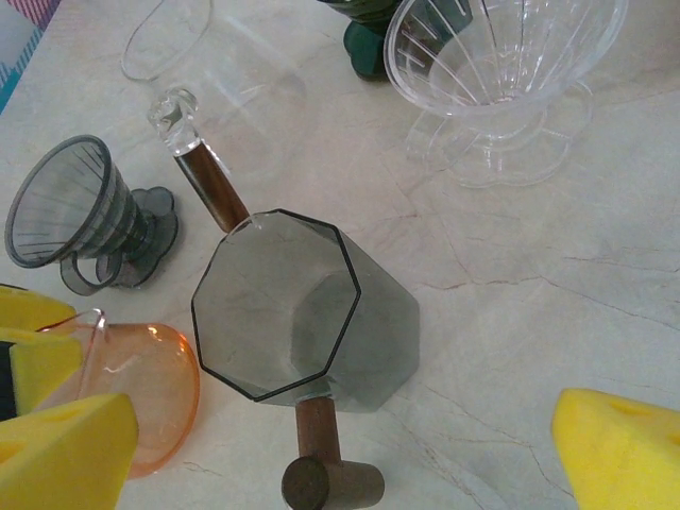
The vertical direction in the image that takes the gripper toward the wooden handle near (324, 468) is down.
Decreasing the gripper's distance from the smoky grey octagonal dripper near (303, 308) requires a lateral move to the left.
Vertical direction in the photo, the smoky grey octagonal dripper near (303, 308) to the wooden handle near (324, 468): down.
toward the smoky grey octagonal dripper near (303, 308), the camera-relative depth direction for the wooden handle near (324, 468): farther
